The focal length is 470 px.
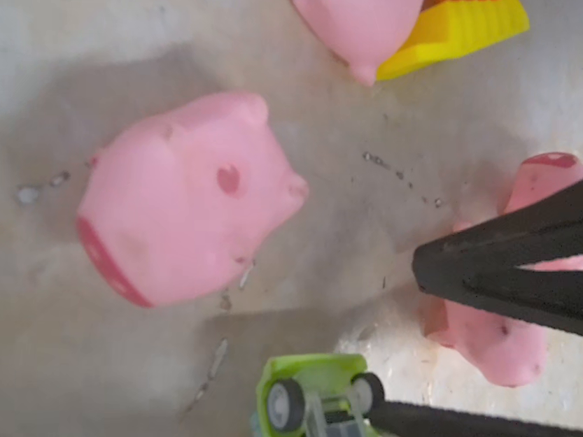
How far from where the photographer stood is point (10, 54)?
9.0 centimetres

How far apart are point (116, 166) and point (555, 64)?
169mm

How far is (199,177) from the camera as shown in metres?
0.083

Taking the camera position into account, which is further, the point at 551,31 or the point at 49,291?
the point at 551,31

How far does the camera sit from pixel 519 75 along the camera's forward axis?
167 millimetres

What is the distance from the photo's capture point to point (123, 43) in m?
0.100

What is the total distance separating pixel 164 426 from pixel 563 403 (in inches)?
6.99

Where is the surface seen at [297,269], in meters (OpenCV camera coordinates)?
(0.002, 0.013, 0.123)

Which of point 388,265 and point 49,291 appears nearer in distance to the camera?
point 49,291

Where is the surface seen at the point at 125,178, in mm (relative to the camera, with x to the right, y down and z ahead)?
(-26, -5, 77)

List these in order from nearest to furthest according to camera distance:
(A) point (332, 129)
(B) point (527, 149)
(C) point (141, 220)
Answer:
(C) point (141, 220) < (A) point (332, 129) < (B) point (527, 149)

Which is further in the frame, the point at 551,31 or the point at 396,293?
the point at 551,31

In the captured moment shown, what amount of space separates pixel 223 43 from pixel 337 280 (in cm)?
6.3

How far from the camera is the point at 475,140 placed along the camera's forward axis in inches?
6.16

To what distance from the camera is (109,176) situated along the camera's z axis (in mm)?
77

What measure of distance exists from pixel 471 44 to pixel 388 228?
0.050 metres

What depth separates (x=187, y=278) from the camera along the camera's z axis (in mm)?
80

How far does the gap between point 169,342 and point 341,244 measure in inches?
2.03

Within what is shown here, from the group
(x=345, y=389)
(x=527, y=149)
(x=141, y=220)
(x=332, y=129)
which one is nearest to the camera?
(x=141, y=220)

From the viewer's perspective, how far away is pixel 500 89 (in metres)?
0.162

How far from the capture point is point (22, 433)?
0.092 metres

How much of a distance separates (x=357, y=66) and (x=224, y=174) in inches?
1.84

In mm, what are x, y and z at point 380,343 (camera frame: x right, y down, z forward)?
(27, 36, 139)
